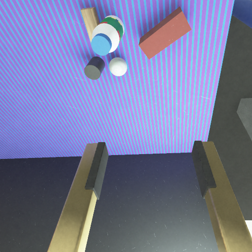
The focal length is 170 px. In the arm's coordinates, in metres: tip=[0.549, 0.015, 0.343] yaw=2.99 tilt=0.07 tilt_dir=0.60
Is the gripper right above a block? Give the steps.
Block: pixel (164, 34)
Going straight down, the gripper lands at: (154, 37)
Gap right in the picture ≈ 0.017 m
Gap up in the picture ≈ 0.006 m
Picture right, in the arm's axes = (cos(yaw), sin(yaw)) = (cos(2.99), sin(2.99)) = (-0.989, 0.151)
Picture up, in the arm's axes = (-sin(yaw), cos(yaw)) = (-0.151, -0.989)
Move = gap right · picture right + gap up · picture up = 0.017 · (-0.989, 0.151) + 0.006 · (-0.151, -0.989) = (-0.018, -0.003) m
Target = tip + move = (0.549, 0.015) + (-0.018, -0.003) = (0.531, 0.012) m
Distance to move = √((-0.018)² + (-0.003)²) = 0.018 m
Lined up (within 0.02 m)? 0.018 < 0.02, so yes
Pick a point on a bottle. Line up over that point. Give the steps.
Bottle: pixel (107, 35)
Going straight down, the gripper lands at: (154, 37)
Gap right in the picture ≈ -0.075 m
Gap up in the picture ≈ 0.016 m
Picture right, in the arm's axes = (cos(yaw), sin(yaw)) = (cos(2.99), sin(2.99)) = (-0.989, 0.151)
Picture up, in the arm's axes = (-sin(yaw), cos(yaw)) = (-0.151, -0.989)
Move = gap right · picture right + gap up · picture up = -0.075 · (-0.989, 0.151) + 0.016 · (-0.151, -0.989) = (0.072, -0.027) m
Target = tip + move = (0.549, 0.015) + (0.072, -0.027) = (0.621, -0.012) m
Distance to move = √(0.072² + (-0.027)²) = 0.077 m
Lined up before moving (within 0.02 m)? 0.077 ≥ 0.02, so no
